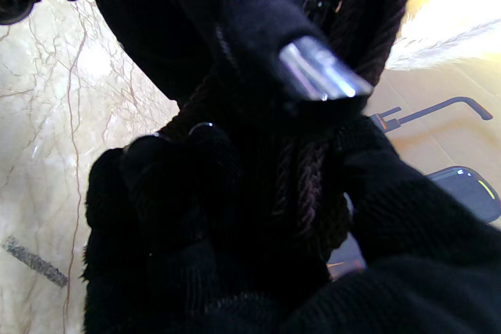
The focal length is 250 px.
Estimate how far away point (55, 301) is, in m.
0.175
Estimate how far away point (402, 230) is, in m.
0.060
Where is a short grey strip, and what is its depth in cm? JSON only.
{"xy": [34, 262], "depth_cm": 17.1}
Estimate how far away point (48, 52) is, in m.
0.240
